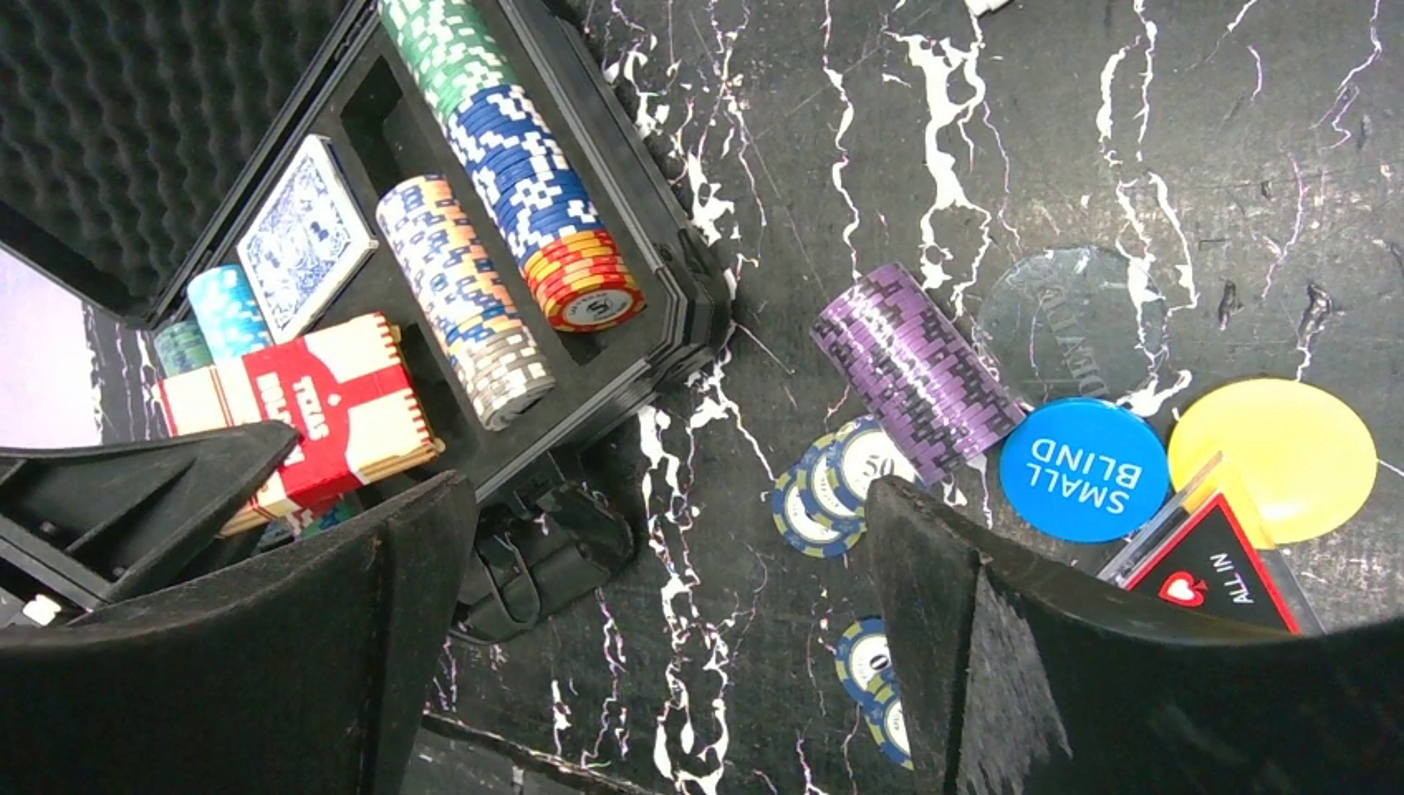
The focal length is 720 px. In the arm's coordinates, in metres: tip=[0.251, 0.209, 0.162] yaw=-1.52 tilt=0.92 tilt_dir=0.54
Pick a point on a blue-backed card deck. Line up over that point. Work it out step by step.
Blue-backed card deck: at (308, 239)
Where the gripper would land: (873, 422)
Error right in the picture: about -0.259 m
Error up in the picture: about 0.079 m
Picture right, in the arm's axes = (cos(yaw), sin(yaw)) = (cos(-1.52), sin(-1.52)) = (0.051, -0.999)
Picture up, in the arm's axes = (-sin(yaw), cos(yaw)) = (0.999, 0.051)
Move = error right * picture right + error up * picture up = -0.259 * (0.051, -0.999) + 0.079 * (0.999, 0.051) = (0.066, 0.263) m
New position = tip + move = (0.251, 0.209) + (0.066, 0.263) = (0.317, 0.472) m
Length of the move = sqrt(0.066^2 + 0.263^2) = 0.271 m
Lined up already (within 0.02 m)? 0.271 >= 0.02, so no
